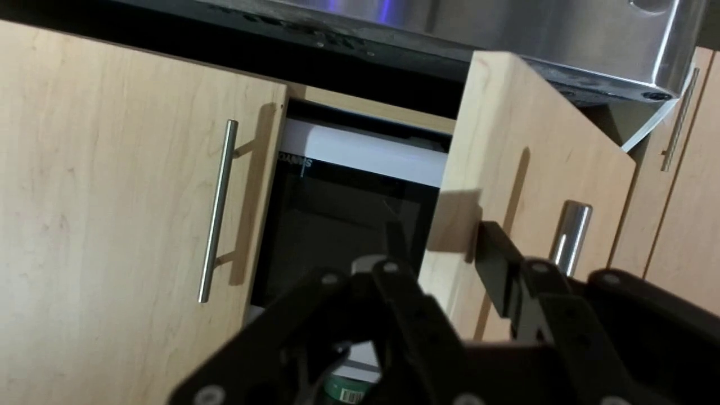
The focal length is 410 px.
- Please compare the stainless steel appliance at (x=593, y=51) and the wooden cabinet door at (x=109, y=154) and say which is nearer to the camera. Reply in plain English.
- Of the stainless steel appliance at (x=593, y=51) and the wooden cabinet door at (x=109, y=154), the shallower in depth is the stainless steel appliance.
